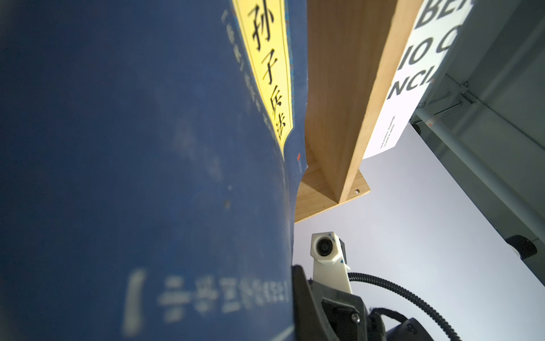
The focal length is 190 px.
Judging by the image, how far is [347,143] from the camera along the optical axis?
0.676 ft

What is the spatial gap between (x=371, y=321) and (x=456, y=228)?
0.703 m

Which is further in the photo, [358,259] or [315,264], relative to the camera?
[358,259]

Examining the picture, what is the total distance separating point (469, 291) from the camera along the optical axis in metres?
0.571

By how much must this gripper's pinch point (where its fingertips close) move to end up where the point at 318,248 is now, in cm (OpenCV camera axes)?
(5.4, 4.3, 14.6)

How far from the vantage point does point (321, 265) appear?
231 mm

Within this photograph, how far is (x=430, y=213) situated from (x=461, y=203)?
0.372ft

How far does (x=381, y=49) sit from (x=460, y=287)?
795mm

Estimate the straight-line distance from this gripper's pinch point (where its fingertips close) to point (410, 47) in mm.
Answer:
148

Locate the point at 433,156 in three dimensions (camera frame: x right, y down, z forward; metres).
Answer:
(0.638, -0.045, 0.774)

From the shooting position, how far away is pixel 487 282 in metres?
0.572

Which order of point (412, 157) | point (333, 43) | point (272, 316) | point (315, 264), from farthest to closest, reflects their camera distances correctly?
point (412, 157) > point (315, 264) > point (333, 43) > point (272, 316)

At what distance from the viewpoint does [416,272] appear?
61.7 cm

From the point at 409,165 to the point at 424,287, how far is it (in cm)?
40.4

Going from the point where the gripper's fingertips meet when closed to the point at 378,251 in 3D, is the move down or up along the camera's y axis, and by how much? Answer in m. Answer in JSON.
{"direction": "down", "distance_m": 0.220}

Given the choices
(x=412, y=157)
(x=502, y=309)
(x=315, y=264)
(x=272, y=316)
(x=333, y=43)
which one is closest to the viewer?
(x=272, y=316)

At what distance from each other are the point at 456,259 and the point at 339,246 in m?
0.651

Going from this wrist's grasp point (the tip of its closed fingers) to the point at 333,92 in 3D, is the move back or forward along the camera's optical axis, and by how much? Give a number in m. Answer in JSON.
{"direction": "forward", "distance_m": 0.098}

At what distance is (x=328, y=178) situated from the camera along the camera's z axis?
356mm

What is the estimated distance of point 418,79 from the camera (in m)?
0.143

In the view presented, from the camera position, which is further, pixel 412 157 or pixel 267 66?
pixel 412 157

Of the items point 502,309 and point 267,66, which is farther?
point 502,309

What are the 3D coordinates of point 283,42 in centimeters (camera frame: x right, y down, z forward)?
(0.3, -5.0, 8.2)

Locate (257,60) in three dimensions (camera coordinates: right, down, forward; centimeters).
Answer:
(-0.7, -3.9, 7.4)

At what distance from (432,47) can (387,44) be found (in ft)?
0.153

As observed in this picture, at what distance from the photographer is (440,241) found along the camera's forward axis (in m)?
0.641

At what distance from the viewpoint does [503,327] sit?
523mm
